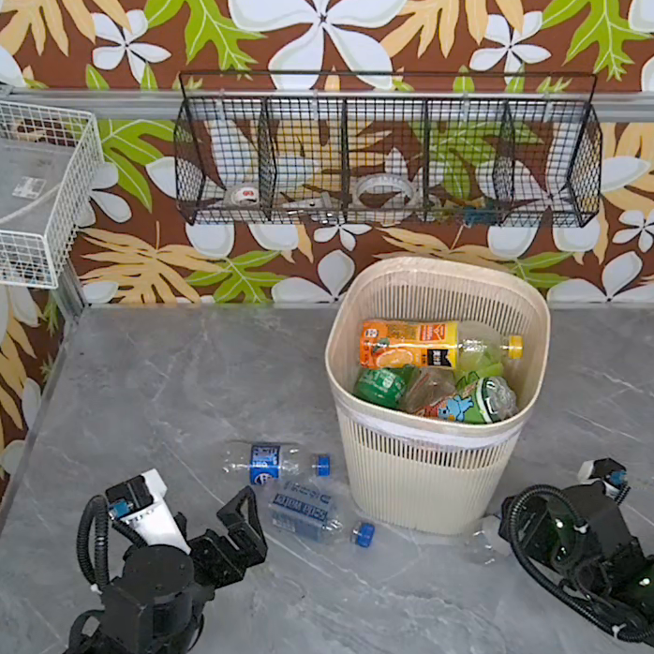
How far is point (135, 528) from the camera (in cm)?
64.2
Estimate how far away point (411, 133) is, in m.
0.96
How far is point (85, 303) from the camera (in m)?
1.25
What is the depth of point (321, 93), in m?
0.94
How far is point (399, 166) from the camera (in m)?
1.01
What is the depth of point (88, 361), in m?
1.16
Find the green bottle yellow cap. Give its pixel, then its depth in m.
(383, 385), 0.892 m
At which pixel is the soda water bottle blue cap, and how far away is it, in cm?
(304, 510), 92.0 cm
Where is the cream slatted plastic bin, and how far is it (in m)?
(423, 489), 0.937 m
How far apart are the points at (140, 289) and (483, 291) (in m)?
0.67
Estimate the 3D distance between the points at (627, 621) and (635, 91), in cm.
70.2
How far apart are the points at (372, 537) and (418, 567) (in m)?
0.07
